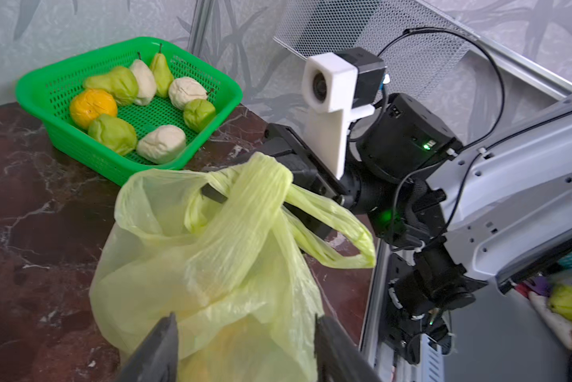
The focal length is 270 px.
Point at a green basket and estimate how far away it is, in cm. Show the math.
Position in the image: (48, 87)
Edge pixels: (58, 62), (200, 146)
Apparent span = √((200 − 58)² + (146 − 62)²) = 165 px
Real span ≈ 27.0 cm
Depth = focal length × real span / apparent span = 270 × 27.0 / 165 = 44.2 cm
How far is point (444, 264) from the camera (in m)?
0.401
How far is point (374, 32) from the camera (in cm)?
55.5
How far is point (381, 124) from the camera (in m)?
0.244
